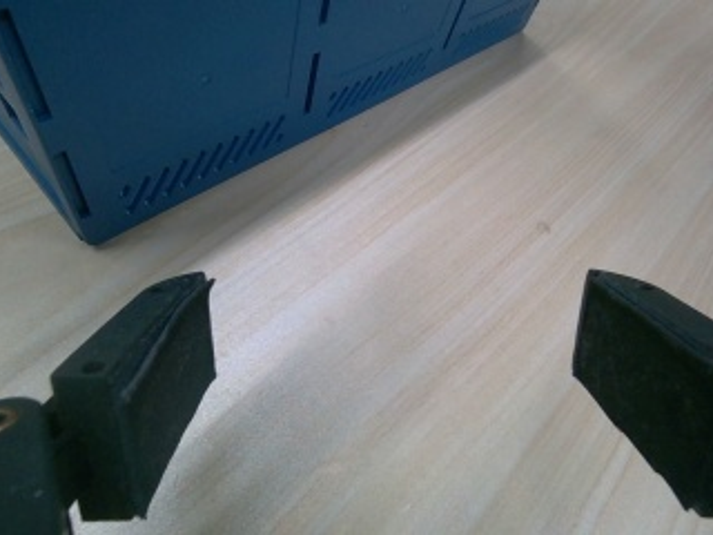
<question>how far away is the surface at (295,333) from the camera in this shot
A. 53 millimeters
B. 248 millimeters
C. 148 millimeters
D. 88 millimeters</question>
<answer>C</answer>
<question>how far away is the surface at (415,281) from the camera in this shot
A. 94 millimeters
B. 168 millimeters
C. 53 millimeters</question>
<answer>B</answer>
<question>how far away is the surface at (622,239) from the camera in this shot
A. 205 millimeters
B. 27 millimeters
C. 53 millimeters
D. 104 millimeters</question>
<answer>A</answer>
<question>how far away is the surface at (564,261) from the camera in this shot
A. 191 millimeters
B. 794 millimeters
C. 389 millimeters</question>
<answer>A</answer>
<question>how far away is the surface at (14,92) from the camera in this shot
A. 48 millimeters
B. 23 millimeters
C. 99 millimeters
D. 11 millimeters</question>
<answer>C</answer>
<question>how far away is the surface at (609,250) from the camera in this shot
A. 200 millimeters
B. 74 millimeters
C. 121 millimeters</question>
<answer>A</answer>
